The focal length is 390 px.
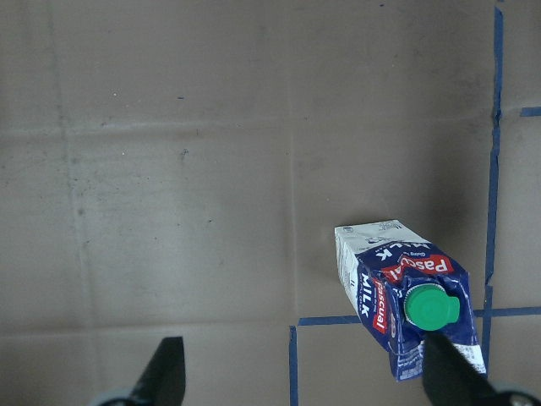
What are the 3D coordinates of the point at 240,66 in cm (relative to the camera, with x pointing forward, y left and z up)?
(42.9, 3.4, 15.1)

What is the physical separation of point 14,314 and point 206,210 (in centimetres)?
26.8

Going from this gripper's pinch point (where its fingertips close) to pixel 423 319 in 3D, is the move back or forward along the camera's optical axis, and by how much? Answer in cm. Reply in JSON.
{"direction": "forward", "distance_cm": 11.4}

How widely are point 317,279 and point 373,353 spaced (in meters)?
0.12

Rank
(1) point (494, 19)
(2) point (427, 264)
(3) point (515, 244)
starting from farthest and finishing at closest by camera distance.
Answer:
(3) point (515, 244) → (1) point (494, 19) → (2) point (427, 264)

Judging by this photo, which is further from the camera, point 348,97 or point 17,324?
point 17,324

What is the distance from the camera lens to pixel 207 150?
0.44 meters

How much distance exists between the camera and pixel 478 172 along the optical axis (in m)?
0.45

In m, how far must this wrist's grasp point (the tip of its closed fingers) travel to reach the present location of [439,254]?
0.19

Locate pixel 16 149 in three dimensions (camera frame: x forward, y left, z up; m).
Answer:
(0.442, 0.288, 0.062)

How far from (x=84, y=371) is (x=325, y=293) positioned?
313mm

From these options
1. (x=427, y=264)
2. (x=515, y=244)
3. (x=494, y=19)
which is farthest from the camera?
(x=515, y=244)

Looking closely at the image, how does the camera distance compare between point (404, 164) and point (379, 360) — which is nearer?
point (404, 164)

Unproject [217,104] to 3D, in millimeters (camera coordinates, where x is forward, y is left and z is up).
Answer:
(436, 60, 111)

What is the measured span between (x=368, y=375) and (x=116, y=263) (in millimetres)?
338

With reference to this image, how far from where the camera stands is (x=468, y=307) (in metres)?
0.27

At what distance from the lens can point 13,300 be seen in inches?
18.51

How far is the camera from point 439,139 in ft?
1.45

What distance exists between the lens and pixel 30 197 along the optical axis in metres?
0.45

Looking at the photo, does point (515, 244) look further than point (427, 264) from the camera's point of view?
Yes

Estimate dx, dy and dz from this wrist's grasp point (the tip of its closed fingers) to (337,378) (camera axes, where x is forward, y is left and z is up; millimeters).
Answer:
(330, -70, -160)

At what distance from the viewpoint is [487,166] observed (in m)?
0.45

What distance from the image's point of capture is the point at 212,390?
491mm

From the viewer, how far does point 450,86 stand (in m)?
0.43

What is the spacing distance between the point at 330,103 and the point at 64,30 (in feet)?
0.98

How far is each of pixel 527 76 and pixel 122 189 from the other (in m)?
0.47

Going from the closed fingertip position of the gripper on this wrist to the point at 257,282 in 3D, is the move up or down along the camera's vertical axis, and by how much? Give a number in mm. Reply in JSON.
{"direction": "down", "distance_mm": 35}
